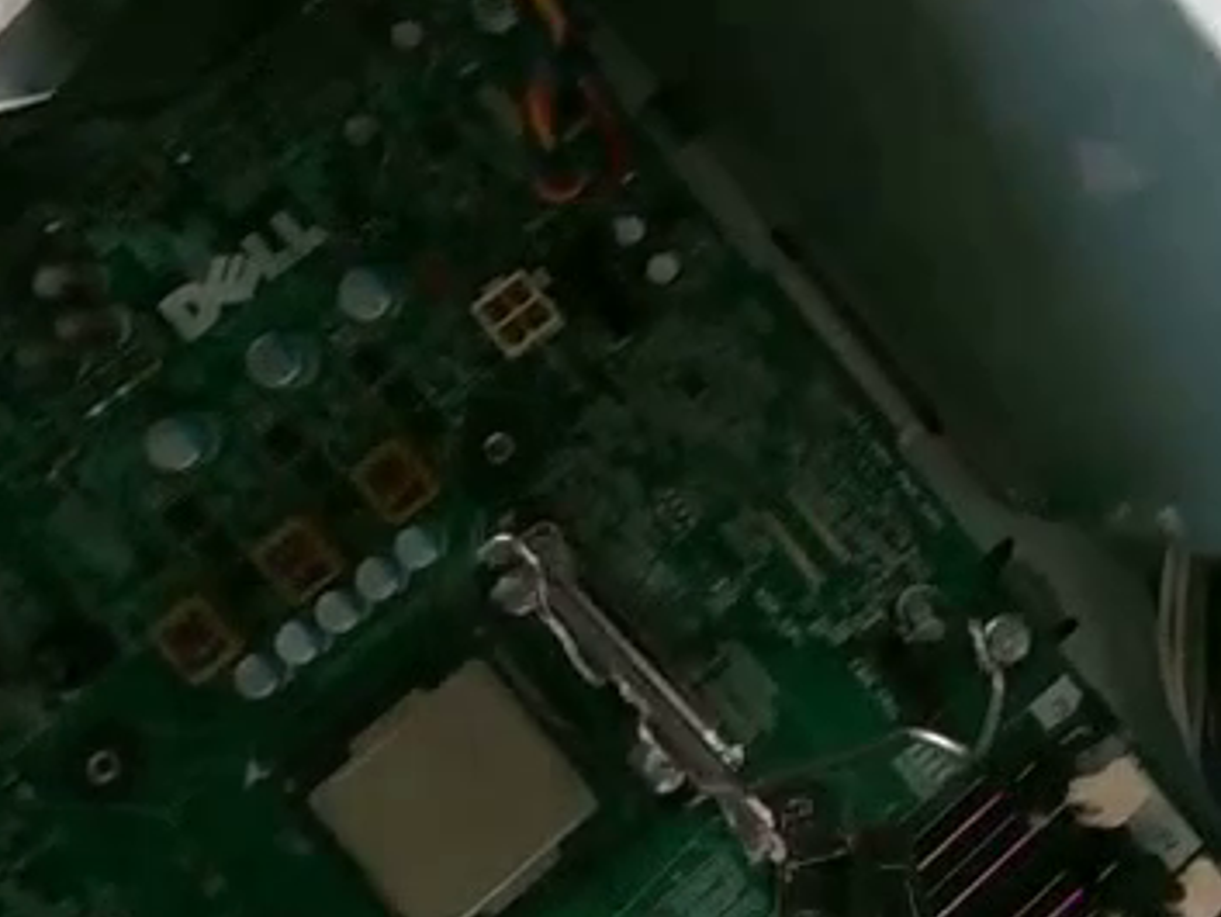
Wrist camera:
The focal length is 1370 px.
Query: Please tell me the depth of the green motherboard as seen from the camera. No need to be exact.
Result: ~21 cm
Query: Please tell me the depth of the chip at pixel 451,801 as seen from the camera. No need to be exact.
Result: ~21 cm
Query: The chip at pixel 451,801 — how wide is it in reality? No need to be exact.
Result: ~3 cm
